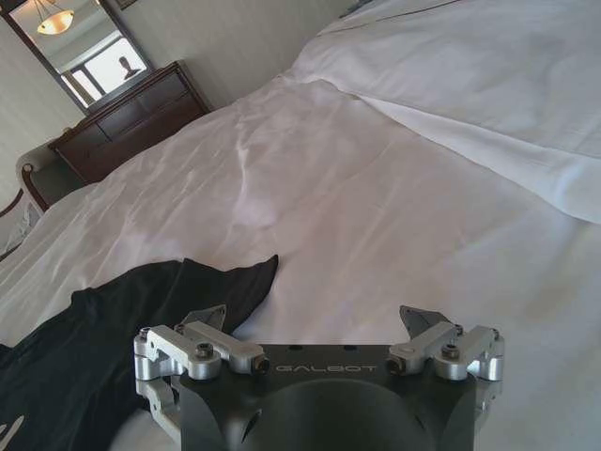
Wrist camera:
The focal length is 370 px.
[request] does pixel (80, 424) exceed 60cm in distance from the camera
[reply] no
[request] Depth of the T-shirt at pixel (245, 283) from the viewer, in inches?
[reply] 13.9in, roughly.
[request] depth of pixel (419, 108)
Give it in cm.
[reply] It's roughly 40.6cm from the lens.
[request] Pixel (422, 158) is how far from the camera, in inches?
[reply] Depth: 14.0in.
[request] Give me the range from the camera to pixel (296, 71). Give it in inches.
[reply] It's 46.4in away.
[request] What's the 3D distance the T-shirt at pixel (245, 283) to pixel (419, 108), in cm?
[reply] 26.8cm
